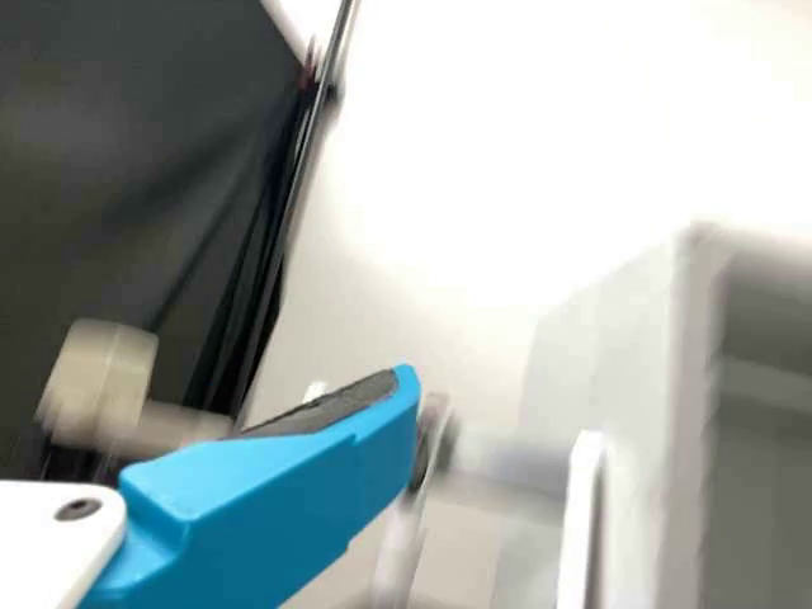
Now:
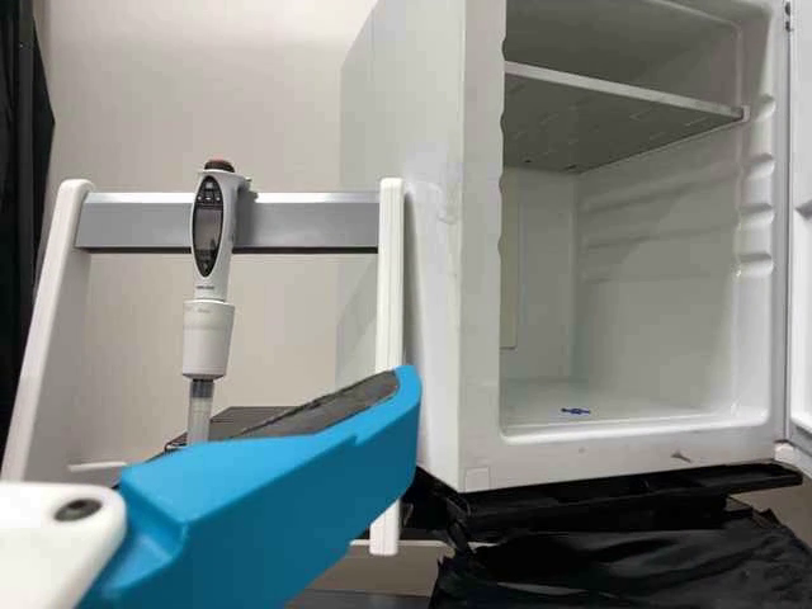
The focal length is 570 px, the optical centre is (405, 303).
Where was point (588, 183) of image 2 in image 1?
[790, 460]
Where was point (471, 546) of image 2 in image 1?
out of view
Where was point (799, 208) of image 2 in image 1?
out of view
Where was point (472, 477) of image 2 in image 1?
out of view
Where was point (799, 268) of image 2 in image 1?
out of view
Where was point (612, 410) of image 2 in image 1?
out of view
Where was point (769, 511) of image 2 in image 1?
out of view
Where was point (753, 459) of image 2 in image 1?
out of view
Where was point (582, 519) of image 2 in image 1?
out of view
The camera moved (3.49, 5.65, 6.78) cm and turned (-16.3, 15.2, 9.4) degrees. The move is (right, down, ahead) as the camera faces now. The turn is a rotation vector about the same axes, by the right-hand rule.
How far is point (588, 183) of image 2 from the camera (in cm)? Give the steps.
Same point in image 1: (790, 460)
Lens distortion: small
With the camera's turn undone = (790, 460) rotated by (16.3, -15.2, -9.4) degrees = (599, 241)
Shift in y = 241 − 183 = 58 px
Pixels from centre = 241 − 303 = -62 px
Depth = (focal length × move down − pixels from centre × move ahead) / shift = (570 × 5.65 − (-62) × 6.78) / 58 = (3220.5 − (-420.36)) / 58 = 3640.86 / 58 = 62.8 cm
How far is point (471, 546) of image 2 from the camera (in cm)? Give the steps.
Same point in image 1: out of view, so can't triangulate
Depth ≈ 39.2 cm
